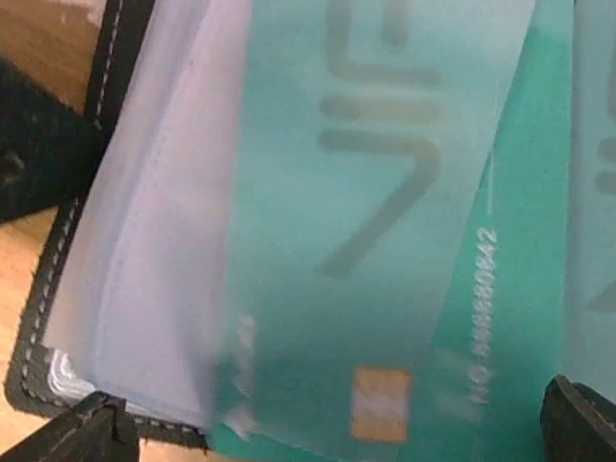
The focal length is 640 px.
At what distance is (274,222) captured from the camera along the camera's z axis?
4.18 inches

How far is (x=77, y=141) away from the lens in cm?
11.2

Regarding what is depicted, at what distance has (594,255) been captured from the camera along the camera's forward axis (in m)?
0.106

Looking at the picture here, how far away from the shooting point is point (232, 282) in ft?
0.348

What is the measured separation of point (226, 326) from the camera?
0.345 ft

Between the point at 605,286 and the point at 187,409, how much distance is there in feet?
0.239

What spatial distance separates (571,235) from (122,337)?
0.256 feet

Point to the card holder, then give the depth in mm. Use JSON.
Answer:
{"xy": [33, 367], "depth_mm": 126}

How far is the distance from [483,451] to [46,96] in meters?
0.089

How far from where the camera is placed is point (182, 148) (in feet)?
0.360

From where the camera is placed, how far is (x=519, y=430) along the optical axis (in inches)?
3.98

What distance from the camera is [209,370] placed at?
10.4 centimetres

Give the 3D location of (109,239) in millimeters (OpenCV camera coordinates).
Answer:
(-34, 1, 110)

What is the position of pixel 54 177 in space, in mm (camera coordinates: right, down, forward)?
(-44, -9, 112)
